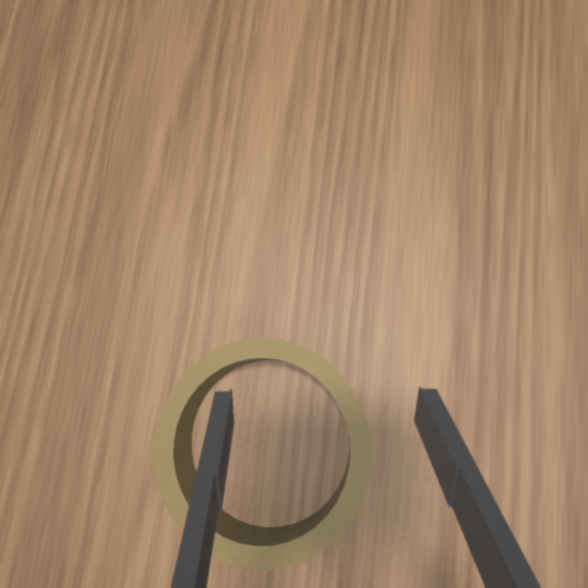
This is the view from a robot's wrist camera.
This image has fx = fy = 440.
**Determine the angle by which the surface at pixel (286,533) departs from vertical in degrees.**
0

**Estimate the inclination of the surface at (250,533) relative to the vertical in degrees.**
0

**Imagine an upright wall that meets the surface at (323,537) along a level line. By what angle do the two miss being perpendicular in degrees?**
0

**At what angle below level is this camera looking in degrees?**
77

